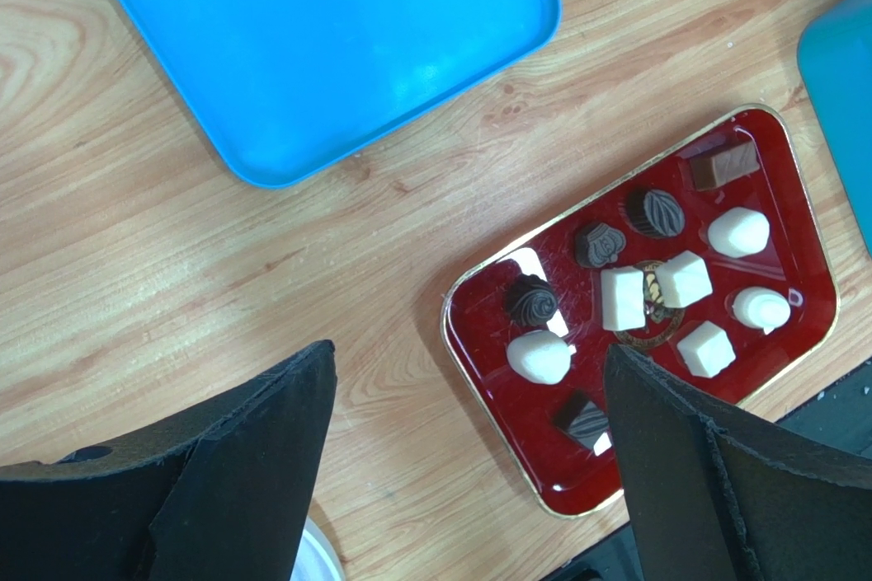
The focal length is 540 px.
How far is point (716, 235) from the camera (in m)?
0.33
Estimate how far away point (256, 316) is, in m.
0.27
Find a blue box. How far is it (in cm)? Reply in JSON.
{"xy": [853, 124], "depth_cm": 32.8}
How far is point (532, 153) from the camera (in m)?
0.29
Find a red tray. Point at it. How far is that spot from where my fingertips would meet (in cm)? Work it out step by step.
Where the fingertips would meet: at (468, 357), depth: about 14.9 cm
Red tray: at (794, 241), depth: about 34.6 cm
Ahead = object depth - fingertip depth = 34.6 - 14.9 = 19.7 cm
Right of the fingertips: about 21.2 cm
Down from the fingertips: about -5.0 cm
Distance = sqrt(ahead^2 + right^2 + down^2) = sqrt(19.7^2 + 21.2^2 + (-5.0)^2) = 29.4 cm
